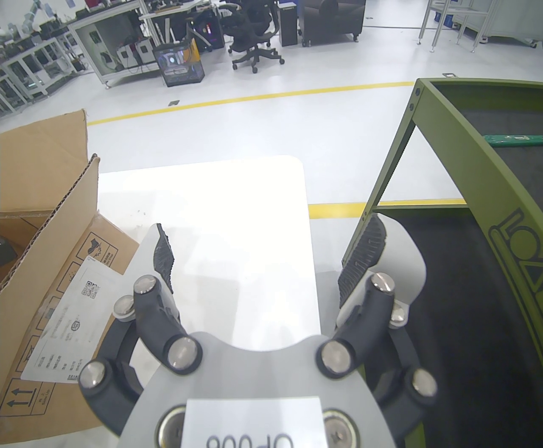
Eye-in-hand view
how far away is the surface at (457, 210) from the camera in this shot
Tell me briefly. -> In camera coordinates, the surface at (457, 210) has a depth of 52.7 centimeters.
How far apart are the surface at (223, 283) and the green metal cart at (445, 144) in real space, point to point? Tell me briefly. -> The surface at (223, 283) and the green metal cart at (445, 144) are 38.3 centimeters apart.
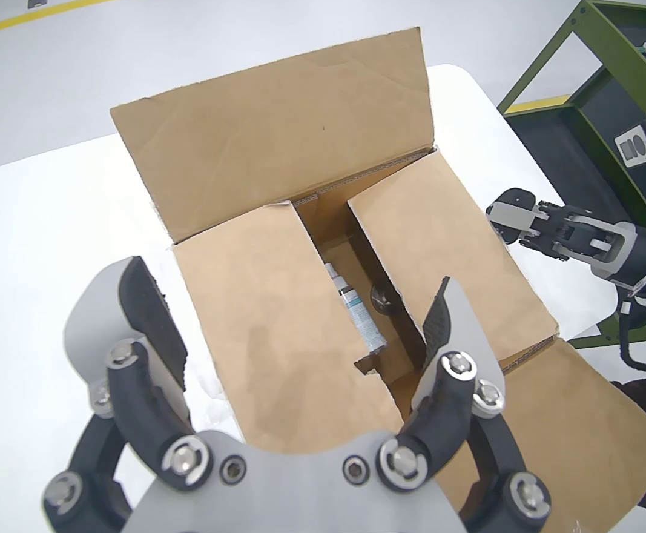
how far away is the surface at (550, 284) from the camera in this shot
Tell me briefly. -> In camera coordinates, the surface at (550, 284) has a depth of 49.8 centimeters.
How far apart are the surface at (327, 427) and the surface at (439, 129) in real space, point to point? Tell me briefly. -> The surface at (327, 427) and the surface at (439, 129) are 57.4 centimeters apart.
